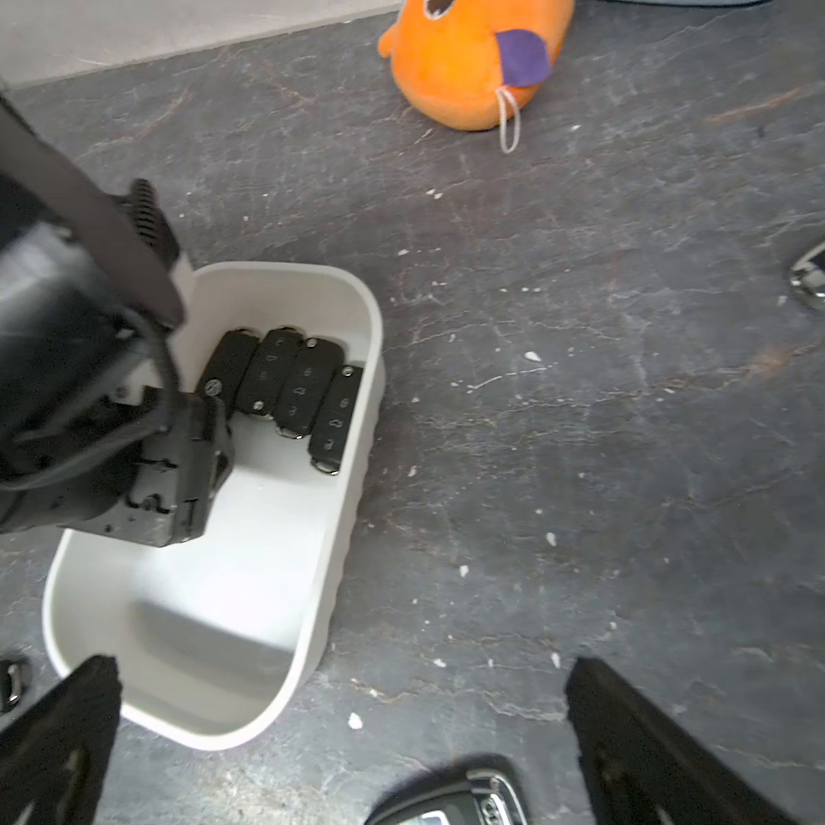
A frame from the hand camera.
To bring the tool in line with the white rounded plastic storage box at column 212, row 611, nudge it left.
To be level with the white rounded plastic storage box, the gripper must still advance 146 mm.
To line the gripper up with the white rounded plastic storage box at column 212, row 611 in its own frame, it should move 89 mm to the left and 148 mm down.
